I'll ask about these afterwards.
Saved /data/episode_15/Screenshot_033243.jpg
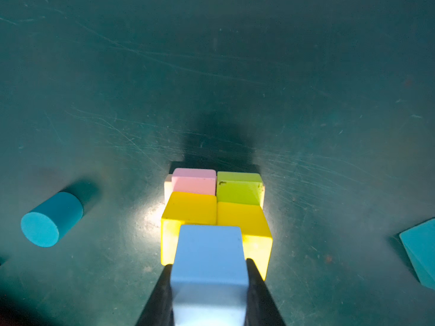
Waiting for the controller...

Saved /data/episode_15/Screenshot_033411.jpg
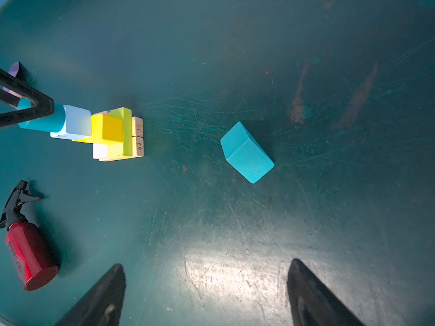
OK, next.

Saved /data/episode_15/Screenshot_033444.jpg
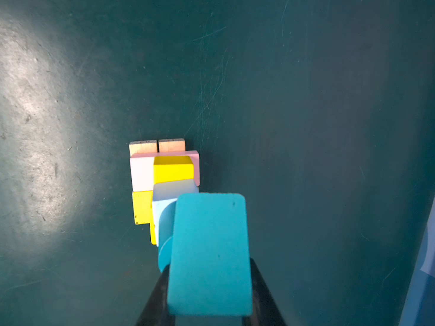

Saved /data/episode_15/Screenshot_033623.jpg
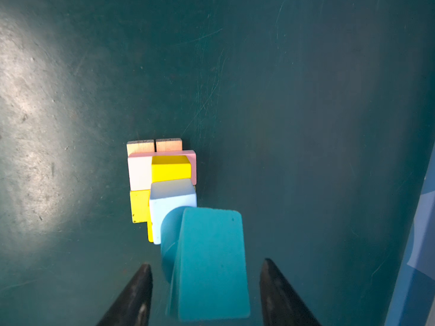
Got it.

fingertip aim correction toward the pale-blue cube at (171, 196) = left by 0.016 m, up by 0.015 m
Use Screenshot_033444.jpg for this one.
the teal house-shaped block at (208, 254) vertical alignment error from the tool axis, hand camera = up by 0.029 m
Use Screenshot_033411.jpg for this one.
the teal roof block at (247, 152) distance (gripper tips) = 0.118 m
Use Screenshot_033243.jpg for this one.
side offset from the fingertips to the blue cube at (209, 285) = right by 0.004 m
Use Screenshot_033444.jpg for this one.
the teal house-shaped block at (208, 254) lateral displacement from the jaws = right by 0.003 m
